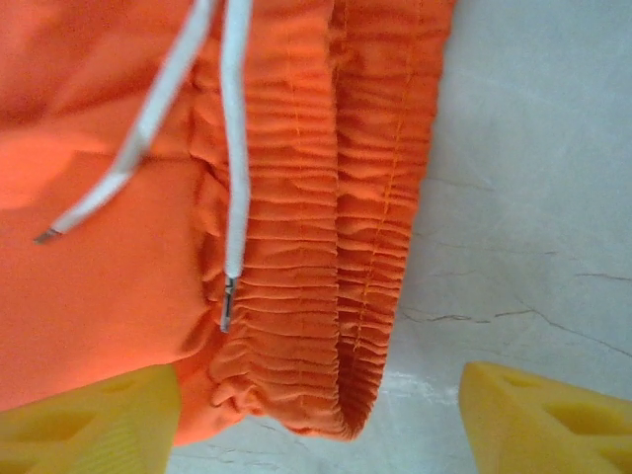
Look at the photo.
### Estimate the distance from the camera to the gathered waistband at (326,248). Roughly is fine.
About 102 mm.

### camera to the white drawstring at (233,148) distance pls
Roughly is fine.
About 99 mm.

